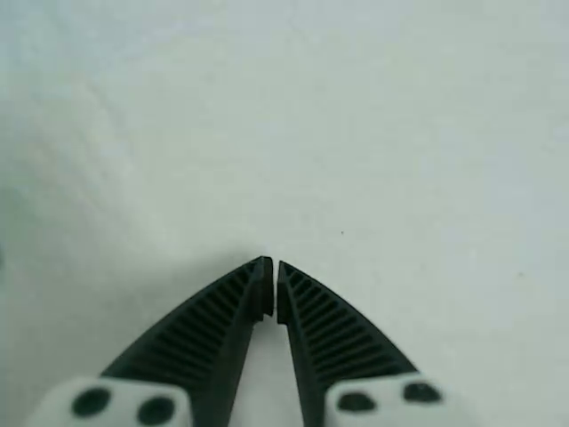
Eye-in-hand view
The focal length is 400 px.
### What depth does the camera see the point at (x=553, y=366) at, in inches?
5.5 inches

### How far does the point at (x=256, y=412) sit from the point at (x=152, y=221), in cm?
7.0 centimetres

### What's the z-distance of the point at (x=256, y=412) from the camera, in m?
0.130 metres

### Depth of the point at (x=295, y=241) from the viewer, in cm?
13.3 centimetres

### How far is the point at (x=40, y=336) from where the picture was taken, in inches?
5.1 inches

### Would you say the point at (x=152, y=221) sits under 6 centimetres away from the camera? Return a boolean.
false

